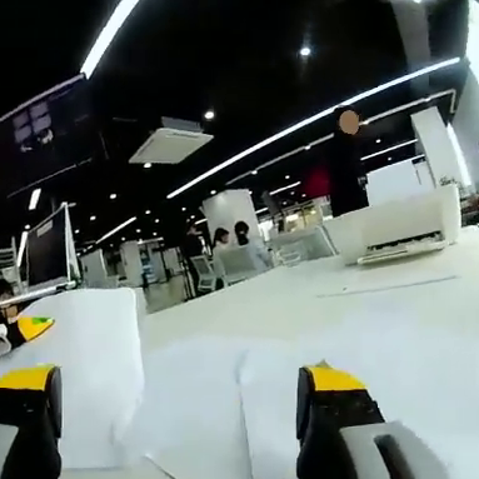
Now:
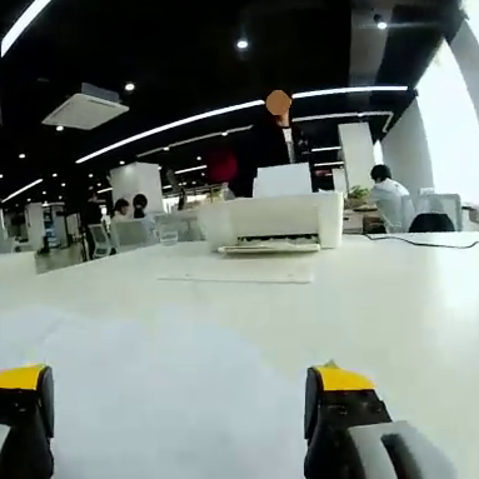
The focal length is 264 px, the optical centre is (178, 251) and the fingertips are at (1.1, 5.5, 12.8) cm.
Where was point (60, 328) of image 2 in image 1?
[250, 356]
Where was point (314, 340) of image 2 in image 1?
out of view
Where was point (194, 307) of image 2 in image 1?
[366, 315]
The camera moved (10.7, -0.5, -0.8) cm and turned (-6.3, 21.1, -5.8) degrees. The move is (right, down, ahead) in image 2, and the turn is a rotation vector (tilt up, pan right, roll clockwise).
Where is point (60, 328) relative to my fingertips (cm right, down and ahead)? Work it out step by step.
In image 1: (250, 356)
Lens distortion: too large to triangulate
Depth by eye ≈ 30.4 cm
Right of the camera ≈ -15.1 cm
Down from the camera ≈ 9.8 cm
From the fingertips = (right, down, depth) − fingertips = (-15.1, 9.8, 30.4) − (1.1, 5.5, 12.8) = (-16.2, 4.3, 17.6) cm
Between the fingers? no
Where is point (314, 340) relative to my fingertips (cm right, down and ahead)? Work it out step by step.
In image 1: out of view, so can't triangulate
Depth by eye ≈ 20.3 cm
Right of the camera ≈ 12.1 cm
Down from the camera ≈ 8.0 cm
From the fingertips = (right, down, depth) − fingertips = (12.1, 8.0, 20.3) − (1.1, 5.5, 12.8) = (11.0, 2.5, 7.5) cm
Between the fingers? no
